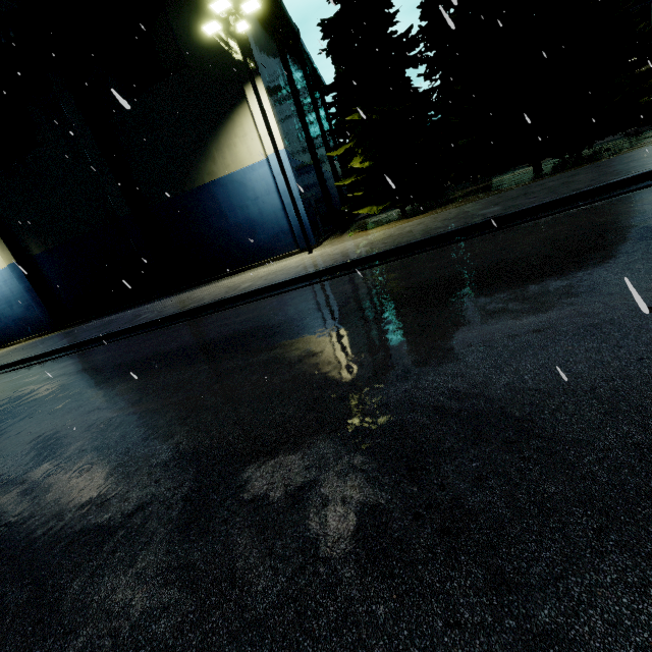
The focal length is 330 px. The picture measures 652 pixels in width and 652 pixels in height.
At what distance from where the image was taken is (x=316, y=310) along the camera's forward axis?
21.9ft

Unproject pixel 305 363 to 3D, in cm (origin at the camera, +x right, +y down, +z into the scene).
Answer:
(-28, 50, 440)

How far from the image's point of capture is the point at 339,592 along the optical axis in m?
1.64

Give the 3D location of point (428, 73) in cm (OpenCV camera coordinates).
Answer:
(710, -1747, 2259)

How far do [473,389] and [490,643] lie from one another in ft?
5.71

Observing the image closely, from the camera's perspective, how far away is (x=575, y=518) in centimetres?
161

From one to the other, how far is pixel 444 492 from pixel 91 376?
8.47m

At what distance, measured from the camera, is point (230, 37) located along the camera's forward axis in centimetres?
1527

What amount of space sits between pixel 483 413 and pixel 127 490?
320 cm

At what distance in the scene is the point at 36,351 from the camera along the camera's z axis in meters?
13.8

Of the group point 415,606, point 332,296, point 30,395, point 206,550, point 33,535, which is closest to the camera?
point 415,606

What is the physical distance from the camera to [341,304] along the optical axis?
21.3 feet

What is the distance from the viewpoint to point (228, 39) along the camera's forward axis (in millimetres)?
15305

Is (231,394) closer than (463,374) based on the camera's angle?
No

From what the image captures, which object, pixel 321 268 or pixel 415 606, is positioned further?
pixel 321 268

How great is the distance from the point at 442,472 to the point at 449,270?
4.86 m

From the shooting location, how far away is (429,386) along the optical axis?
3.00 m

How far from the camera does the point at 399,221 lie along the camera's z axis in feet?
54.7

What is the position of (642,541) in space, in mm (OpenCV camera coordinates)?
(1395, 950, 1438)

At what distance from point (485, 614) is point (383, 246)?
9.35 metres

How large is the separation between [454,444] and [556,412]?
2.41ft

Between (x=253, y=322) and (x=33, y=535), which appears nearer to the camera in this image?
(x=33, y=535)

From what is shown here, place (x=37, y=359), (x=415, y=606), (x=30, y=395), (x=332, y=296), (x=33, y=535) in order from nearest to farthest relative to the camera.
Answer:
(x=415, y=606) < (x=33, y=535) < (x=332, y=296) < (x=30, y=395) < (x=37, y=359)
